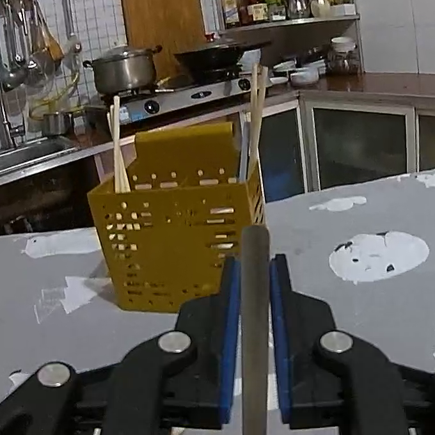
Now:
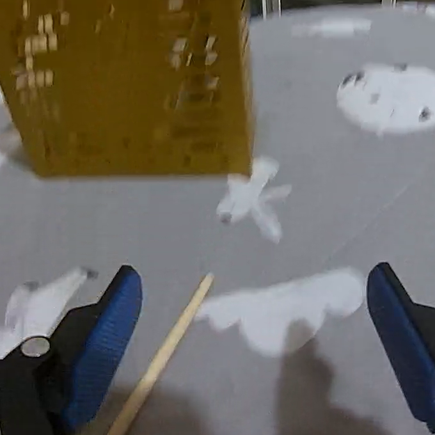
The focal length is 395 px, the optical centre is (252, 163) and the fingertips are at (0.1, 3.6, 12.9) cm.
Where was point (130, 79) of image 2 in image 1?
[187, 253]
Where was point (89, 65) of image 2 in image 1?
[161, 243]
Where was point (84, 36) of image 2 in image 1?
[158, 225]
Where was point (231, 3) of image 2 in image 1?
[248, 213]
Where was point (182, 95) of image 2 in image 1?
[220, 267]
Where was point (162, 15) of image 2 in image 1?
[207, 217]
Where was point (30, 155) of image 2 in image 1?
[117, 294]
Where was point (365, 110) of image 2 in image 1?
[347, 268]
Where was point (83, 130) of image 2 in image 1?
[155, 282]
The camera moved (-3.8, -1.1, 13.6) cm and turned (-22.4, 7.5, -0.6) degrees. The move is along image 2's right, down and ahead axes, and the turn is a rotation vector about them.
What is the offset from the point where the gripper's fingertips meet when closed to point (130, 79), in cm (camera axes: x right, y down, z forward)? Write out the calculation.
Match in image 1: (187, 253)
Lens distortion: too large to triangulate
Depth ≈ 20.0 cm
Right of the camera ≈ -6.5 cm
Down from the camera ≈ -4.5 cm
Offset = (right, down, depth) − fingertips = (-6.5, -4.5, 20.0) − (0.1, 3.6, 12.9) = (-6.6, -8.1, 7.1) cm
Would closing now pinch that exact spot? no
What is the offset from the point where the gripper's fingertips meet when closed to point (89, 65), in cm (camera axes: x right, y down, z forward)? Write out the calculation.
Match in image 1: (161, 243)
Lens distortion: too large to triangulate
Depth ≈ 19.6 cm
Right of the camera ≈ -8.8 cm
Down from the camera ≈ -5.3 cm
Offset = (right, down, depth) − fingertips = (-8.8, -5.3, 19.6) − (0.1, 3.6, 12.9) = (-8.9, -8.9, 6.7) cm
Would closing now pinch that exact spot? no
